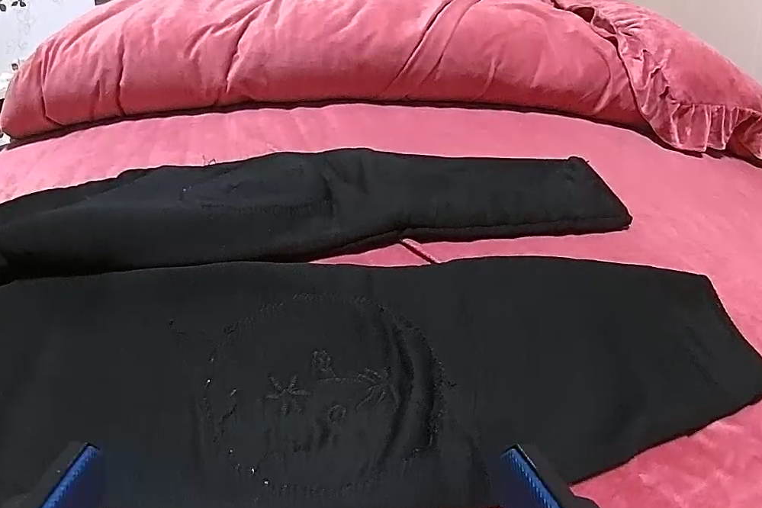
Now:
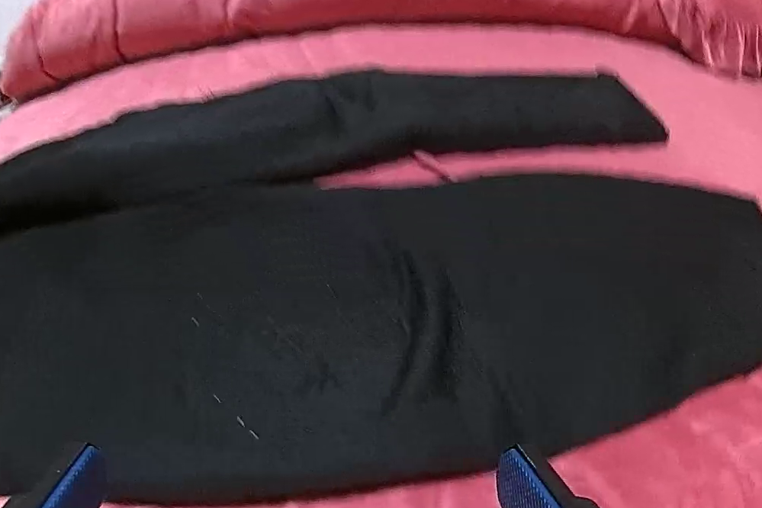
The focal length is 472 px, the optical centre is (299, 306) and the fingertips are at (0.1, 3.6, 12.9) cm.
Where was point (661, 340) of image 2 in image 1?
[613, 406]
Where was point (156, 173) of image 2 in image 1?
[167, 239]
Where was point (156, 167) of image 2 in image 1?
[167, 233]
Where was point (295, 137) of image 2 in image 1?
[294, 215]
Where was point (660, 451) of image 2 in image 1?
[610, 500]
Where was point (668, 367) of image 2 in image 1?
[616, 432]
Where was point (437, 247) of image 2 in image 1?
[421, 323]
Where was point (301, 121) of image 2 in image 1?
[299, 200]
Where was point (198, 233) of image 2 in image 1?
[205, 298]
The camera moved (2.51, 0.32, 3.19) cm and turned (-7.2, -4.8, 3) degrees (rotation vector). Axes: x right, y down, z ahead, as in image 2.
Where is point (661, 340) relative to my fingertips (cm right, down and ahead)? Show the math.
In image 1: (613, 406)
Lens distortion: too large to triangulate
Estimated depth ≈ 19.5 cm
Right of the camera ≈ 19.2 cm
Down from the camera ≈ 1.8 cm
From the fingertips = (right, down, depth) - fingertips = (19.2, 1.8, 19.5) - (0.1, 3.6, 12.9) = (19.1, -1.8, 6.6) cm
Between the fingers? no
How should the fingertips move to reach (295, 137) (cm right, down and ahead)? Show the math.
In image 1: (294, 215)
Lens distortion: small
With the camera's turn undone = (294, 215) rotated by (7.2, 4.8, -3) degrees = (328, 151)
Parallax in x = 328 - 295 = 33 px
Pixels from centre = 328 - 299 = 29 px
Depth = (focal length * move right - pixels from centre * move ahead) / parallax = (472 * 2.51 - 29 * 3.19) / 33 = (1184.72 - 92.51) / 33 = 1092.21 / 33 = 33.1 cm
Right of the camera ≈ -0.3 cm
Down from the camera ≈ -12.4 cm
From the fingertips = (right, down, depth) - fingertips = (-0.3, -12.4, 33.1) - (0.1, 3.6, 12.9) = (-0.4, -16.0, 20.2) cm
Between the fingers? no
